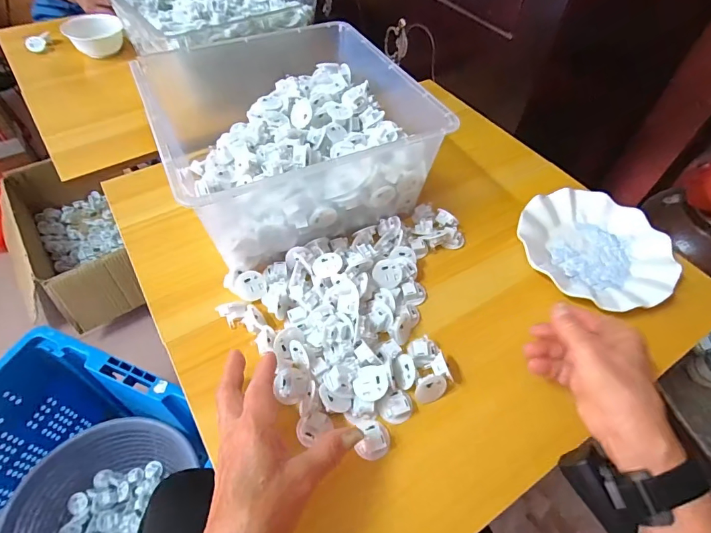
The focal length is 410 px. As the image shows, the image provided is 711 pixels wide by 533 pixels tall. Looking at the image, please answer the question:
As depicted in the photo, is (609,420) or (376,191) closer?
(609,420)

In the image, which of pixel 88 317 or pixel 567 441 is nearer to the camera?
pixel 567 441

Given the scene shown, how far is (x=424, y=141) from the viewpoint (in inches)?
18.94

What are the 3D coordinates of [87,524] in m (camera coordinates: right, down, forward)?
(-0.469, 0.452, 0.719)

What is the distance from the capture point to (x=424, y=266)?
497mm

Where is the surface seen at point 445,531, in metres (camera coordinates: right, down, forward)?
(0.074, 0.216, 0.334)

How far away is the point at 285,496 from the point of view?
267 millimetres

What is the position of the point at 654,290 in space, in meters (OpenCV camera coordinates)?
(0.344, 0.028, 0.472)

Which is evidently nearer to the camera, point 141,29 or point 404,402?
point 404,402

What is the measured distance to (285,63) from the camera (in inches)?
30.29

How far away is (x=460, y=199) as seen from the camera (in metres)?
0.577

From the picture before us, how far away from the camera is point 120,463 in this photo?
824mm

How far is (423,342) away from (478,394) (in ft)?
0.238

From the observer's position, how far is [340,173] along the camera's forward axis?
0.477 metres

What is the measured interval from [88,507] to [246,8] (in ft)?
3.187

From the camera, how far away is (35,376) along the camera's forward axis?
0.719 metres

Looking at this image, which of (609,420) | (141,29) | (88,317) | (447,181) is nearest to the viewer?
(609,420)

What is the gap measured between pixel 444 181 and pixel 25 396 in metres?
0.789

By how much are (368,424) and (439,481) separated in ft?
0.252

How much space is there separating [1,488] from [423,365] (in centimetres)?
78.7

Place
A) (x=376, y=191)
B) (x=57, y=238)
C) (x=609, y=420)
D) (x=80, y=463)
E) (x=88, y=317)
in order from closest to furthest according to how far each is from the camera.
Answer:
(x=609, y=420)
(x=376, y=191)
(x=80, y=463)
(x=88, y=317)
(x=57, y=238)

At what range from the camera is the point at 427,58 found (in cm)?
78.1

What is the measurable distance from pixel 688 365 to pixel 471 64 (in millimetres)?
845
